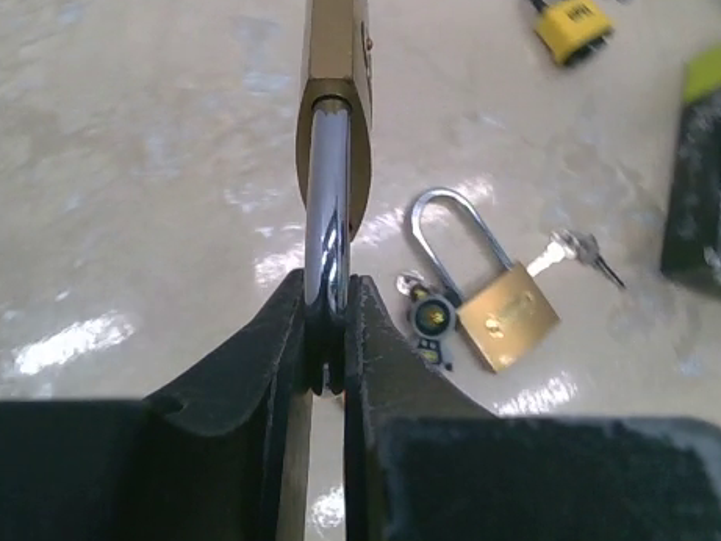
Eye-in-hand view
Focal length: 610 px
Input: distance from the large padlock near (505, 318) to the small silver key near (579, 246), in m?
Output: About 0.083 meters apart.
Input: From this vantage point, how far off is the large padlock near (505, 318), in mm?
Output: I'd say 370 millimeters.
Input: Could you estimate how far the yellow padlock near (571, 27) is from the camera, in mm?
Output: 425 millimeters, roughly.
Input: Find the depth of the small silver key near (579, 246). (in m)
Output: The camera is 0.413 meters from the small silver key near (579, 246).
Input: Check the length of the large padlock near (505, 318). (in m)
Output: My estimate is 0.115 meters.
